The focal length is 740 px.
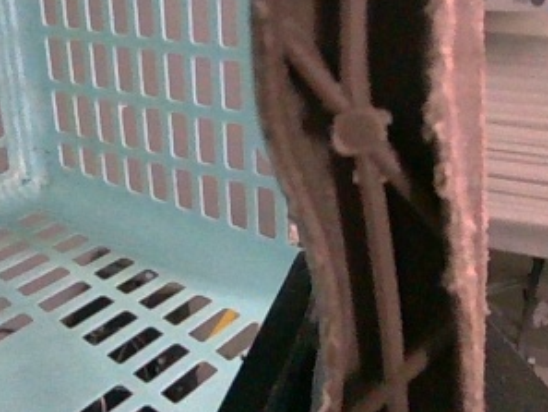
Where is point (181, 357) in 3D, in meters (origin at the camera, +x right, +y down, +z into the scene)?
(-0.036, 0.058, 0.298)

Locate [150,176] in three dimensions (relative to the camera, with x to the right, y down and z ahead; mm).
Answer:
(-58, -14, 350)

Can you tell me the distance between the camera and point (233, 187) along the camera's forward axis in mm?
323

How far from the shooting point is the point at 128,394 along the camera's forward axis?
282 millimetres

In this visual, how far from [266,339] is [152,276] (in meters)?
0.258

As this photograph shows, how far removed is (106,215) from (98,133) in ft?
0.134

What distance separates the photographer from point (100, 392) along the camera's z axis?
28.3cm

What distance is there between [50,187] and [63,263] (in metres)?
0.057

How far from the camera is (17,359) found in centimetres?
29.7

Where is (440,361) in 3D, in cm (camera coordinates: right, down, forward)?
(1.5, 1.4, 7.0)

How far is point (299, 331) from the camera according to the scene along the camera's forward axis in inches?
3.36

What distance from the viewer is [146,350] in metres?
0.300

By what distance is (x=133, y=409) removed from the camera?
277 millimetres

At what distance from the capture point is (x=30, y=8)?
35.0cm

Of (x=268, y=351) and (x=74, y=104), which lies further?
(x=74, y=104)

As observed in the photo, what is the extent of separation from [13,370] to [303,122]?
0.251 m

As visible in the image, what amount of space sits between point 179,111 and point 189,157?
21 millimetres

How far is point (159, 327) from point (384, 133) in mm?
253

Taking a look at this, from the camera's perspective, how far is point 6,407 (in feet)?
0.911
